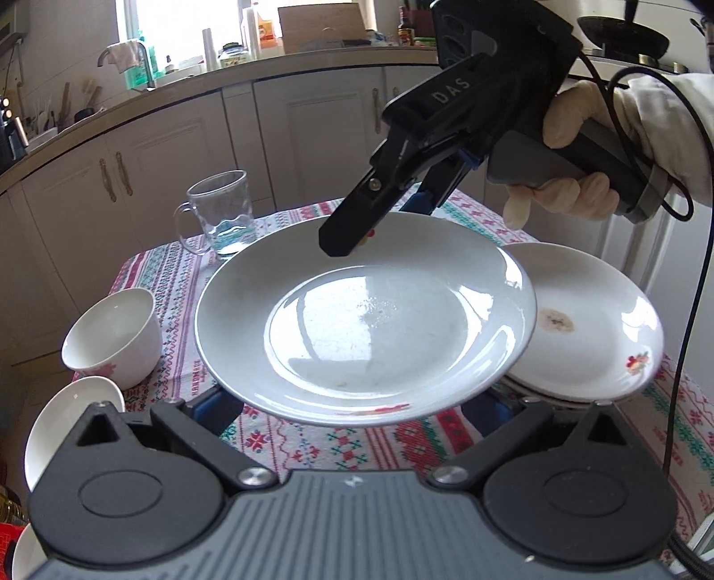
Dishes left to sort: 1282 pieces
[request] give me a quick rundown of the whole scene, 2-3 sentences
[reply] This is a kitchen with pale cabinets, a long counter and a bright window at the back. In front is a table with a patterned cloth, holding white dishes and a clear mug. A gloved hand is using a black gripper on a white plate.
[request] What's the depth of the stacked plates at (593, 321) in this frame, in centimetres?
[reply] About 23.5 cm.
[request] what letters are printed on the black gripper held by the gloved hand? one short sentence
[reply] The letters DAS are printed on it.
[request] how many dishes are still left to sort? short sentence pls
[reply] There are 1282 pieces left to sort.
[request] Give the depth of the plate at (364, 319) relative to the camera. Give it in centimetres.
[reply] About 18.6 cm.
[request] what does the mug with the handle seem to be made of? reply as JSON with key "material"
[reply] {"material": "glass"}
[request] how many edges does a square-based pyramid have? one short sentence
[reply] A square-based pyramid has eight edges.
